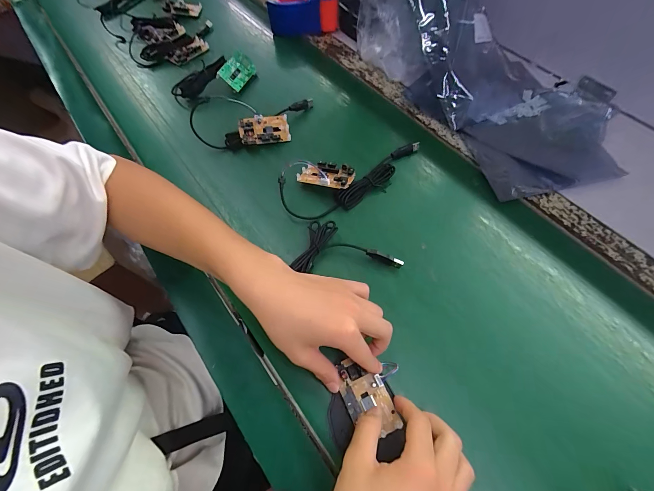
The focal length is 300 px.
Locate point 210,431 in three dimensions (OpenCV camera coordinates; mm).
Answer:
(-154, 246, 396)

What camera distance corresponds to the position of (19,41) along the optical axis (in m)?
0.84

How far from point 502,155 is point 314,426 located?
462 mm

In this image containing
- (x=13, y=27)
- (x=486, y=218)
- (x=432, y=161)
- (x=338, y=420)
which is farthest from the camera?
(x=13, y=27)

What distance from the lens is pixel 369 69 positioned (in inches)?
22.83

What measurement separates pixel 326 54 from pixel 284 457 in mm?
690

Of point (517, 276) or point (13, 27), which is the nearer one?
point (517, 276)

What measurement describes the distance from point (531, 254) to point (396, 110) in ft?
1.07

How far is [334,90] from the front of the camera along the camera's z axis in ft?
1.91

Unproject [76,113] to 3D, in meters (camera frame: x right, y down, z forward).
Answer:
(-0.461, -0.242, 0.549)

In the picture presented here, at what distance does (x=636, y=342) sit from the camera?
0.34 metres

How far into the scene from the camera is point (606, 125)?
1.615ft

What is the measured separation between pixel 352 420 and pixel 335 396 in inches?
1.10

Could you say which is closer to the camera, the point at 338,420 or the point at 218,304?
the point at 338,420

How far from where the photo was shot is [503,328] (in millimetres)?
350

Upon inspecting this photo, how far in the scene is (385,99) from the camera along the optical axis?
549mm

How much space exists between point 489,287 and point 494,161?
0.21 metres

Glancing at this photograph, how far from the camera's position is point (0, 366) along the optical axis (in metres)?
0.19

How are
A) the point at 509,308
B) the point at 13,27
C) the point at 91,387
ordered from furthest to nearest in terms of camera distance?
the point at 13,27 → the point at 509,308 → the point at 91,387

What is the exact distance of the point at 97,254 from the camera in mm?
336

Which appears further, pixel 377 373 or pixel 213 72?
pixel 213 72

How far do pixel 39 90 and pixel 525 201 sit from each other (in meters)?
1.28

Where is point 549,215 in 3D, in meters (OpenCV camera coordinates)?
(0.313, -0.042, 0.420)
